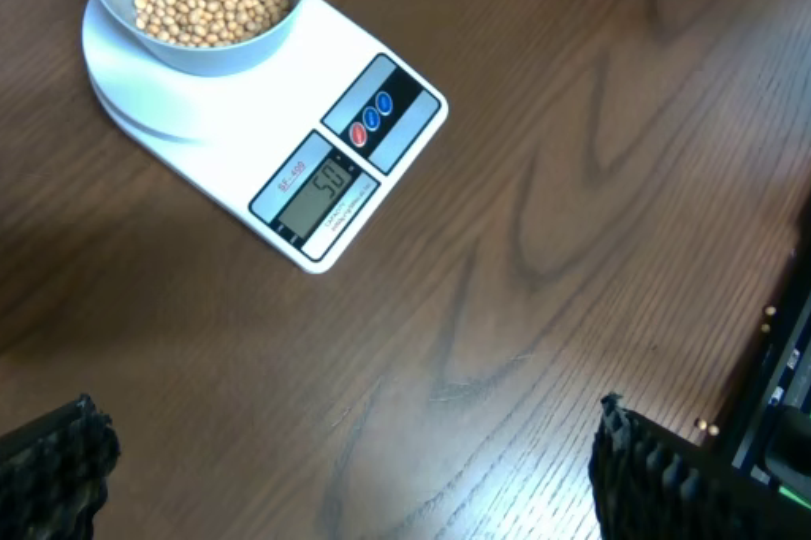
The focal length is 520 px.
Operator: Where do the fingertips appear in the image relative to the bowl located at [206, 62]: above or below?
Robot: below
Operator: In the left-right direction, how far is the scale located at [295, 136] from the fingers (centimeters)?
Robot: 3.9 cm to the left
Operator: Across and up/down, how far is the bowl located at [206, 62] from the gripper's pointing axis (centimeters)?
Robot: 8.2 cm to the left and 4.3 cm up
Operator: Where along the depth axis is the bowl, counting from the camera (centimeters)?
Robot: 28.1 cm
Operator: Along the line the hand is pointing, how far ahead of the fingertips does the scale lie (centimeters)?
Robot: 25.4 cm
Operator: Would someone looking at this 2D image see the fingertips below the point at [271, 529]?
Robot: no
